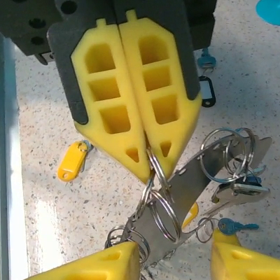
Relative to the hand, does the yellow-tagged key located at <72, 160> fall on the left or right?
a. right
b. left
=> b. left
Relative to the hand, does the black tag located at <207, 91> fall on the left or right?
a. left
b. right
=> b. right
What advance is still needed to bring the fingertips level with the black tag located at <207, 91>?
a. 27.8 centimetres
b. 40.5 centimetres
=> a. 27.8 centimetres
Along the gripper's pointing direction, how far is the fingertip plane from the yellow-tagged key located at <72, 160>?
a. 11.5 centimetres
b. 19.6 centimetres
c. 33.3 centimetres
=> b. 19.6 centimetres
